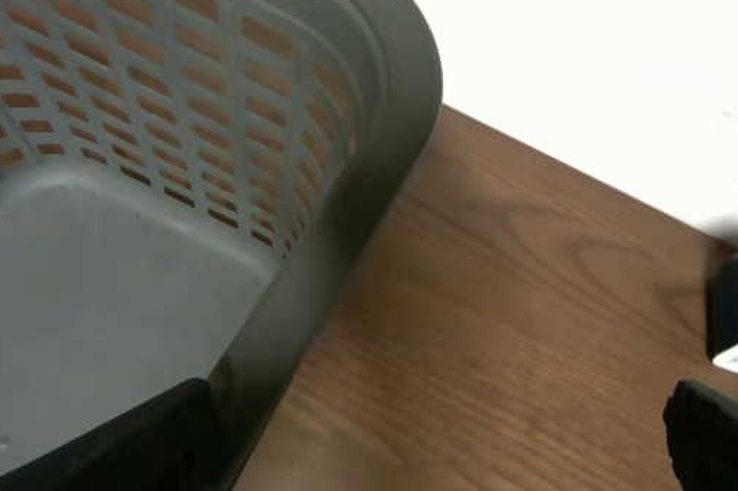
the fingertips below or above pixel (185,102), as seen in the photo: below
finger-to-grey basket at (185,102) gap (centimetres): 22.8
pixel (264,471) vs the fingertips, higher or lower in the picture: lower
